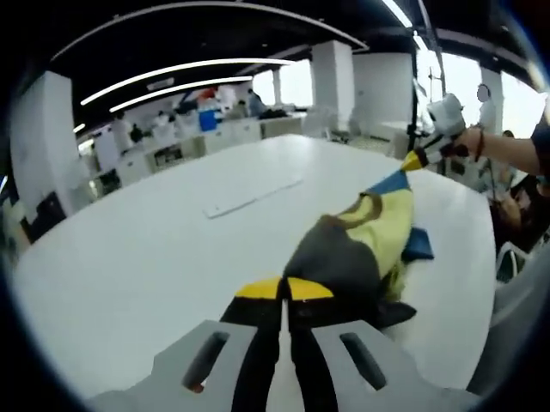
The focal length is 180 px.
> hey which is further back, pixel (307, 211) or pixel (223, 69)
pixel (223, 69)
> Which is further into the scene, pixel (208, 57) or pixel (302, 102)?
pixel (302, 102)
> Does the gap between the lens and pixel (176, 182) exceed 1m? Reply YES or NO.
NO
> Work out how far pixel (202, 94) is from the camera's viewpoint. Report lengths in m. Number only.
4.90
